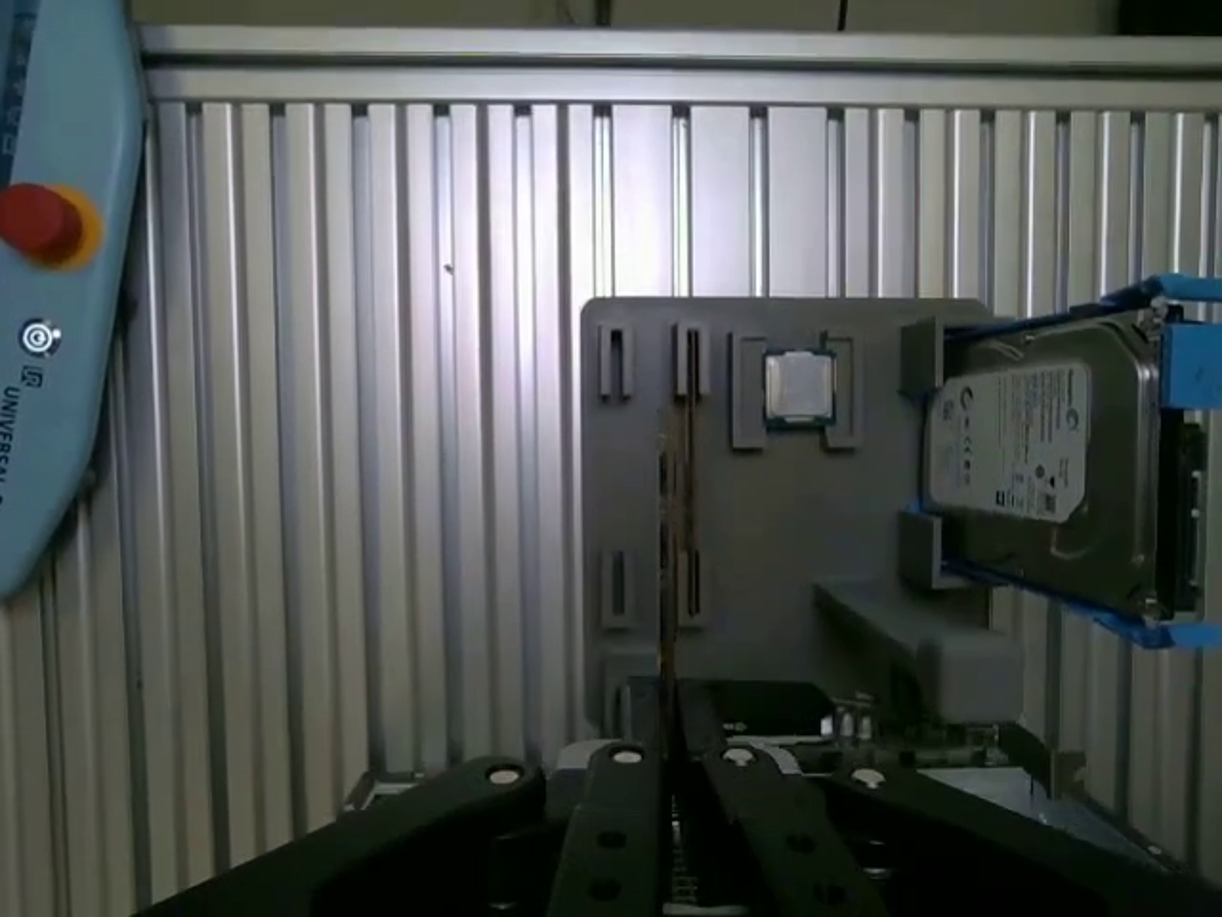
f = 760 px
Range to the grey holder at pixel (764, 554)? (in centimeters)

37.6 centimeters.

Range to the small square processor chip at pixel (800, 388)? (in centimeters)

36.1 centimeters.

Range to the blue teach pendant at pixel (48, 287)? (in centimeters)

32.7 centimeters.

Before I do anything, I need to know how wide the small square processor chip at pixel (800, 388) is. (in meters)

0.034 meters.

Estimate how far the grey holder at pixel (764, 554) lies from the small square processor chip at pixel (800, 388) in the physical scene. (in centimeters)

8.4 centimeters.

